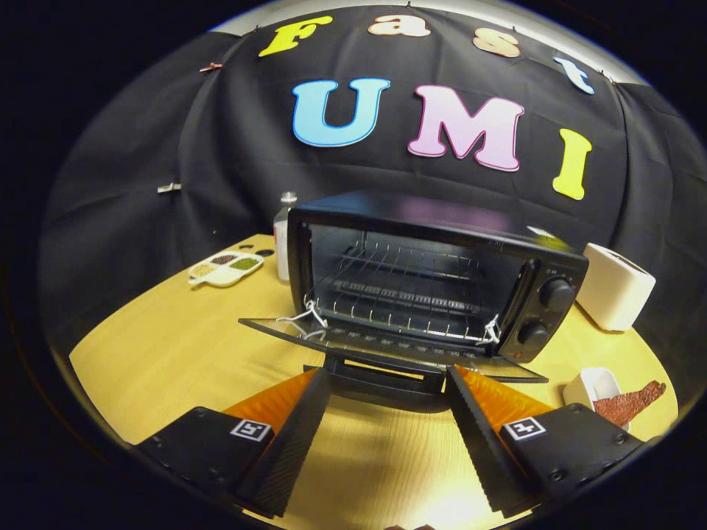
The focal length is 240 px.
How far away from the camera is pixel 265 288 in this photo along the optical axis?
43.3 centimetres

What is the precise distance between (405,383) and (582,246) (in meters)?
0.968

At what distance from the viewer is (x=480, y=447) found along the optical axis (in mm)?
57

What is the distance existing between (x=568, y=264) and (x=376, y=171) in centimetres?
63.9

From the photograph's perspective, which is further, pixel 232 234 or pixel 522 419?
pixel 232 234

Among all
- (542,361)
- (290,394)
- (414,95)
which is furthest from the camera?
(414,95)

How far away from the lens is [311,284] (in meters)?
0.285

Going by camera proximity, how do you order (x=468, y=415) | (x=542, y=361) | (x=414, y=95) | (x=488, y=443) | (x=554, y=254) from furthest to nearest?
1. (x=414, y=95)
2. (x=542, y=361)
3. (x=554, y=254)
4. (x=468, y=415)
5. (x=488, y=443)

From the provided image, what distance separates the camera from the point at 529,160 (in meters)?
0.555

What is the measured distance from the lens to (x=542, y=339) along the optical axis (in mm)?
195

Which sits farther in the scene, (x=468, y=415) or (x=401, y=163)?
(x=401, y=163)

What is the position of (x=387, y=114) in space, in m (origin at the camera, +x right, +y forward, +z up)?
(0.083, 0.612, 0.544)

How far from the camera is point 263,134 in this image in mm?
673

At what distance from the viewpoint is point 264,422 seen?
0.245ft

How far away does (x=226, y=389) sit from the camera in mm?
217

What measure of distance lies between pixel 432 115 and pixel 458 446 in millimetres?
865

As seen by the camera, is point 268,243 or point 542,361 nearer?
point 542,361

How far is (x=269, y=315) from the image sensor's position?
1.173 feet

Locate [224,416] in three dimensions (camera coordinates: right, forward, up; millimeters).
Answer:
(-56, 68, -68)

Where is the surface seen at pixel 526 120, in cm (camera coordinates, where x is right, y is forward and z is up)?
(53.9, 49.4, 56.9)

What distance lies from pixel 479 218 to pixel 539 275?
0.390 feet

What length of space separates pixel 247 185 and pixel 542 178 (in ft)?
3.261

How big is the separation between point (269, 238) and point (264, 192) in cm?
19.0
